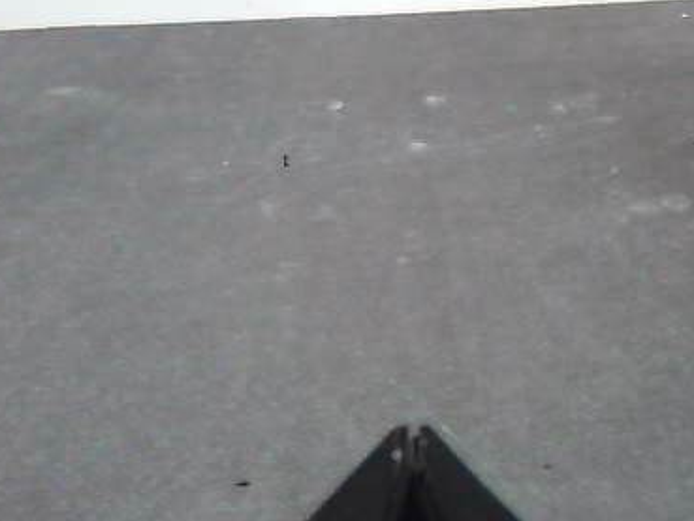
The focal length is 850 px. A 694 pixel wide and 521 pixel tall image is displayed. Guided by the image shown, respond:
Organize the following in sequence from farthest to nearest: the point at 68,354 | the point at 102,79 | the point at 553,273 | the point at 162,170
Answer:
the point at 102,79, the point at 162,170, the point at 553,273, the point at 68,354

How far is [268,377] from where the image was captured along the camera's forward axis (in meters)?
0.324

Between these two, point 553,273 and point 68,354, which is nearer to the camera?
point 68,354

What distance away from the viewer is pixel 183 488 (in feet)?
0.913

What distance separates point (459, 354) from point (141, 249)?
168 mm

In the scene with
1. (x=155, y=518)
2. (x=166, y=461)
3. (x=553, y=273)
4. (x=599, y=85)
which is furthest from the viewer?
(x=599, y=85)

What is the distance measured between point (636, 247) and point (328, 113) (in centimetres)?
23.0

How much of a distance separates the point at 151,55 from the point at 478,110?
26.0 centimetres

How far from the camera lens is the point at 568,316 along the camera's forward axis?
0.343 metres

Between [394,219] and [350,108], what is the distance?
14.9cm

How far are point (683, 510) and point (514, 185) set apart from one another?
0.736 feet

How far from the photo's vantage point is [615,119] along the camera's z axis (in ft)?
1.675

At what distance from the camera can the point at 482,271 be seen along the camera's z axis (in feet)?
1.237

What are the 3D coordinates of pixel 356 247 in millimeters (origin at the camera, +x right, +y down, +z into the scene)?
(4, -6, 401)

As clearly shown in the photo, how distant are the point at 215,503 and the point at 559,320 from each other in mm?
154

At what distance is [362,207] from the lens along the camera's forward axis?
1.425 ft

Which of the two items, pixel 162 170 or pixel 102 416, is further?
pixel 162 170

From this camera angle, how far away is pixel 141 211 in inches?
17.43

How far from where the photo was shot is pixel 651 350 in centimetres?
32.1

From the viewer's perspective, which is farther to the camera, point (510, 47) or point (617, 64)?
point (510, 47)

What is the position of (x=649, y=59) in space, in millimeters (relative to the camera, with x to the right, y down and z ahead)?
(214, -143, 596)

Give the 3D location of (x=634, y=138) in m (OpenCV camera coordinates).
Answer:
(0.167, -0.071, 0.488)

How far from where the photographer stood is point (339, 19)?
707 millimetres
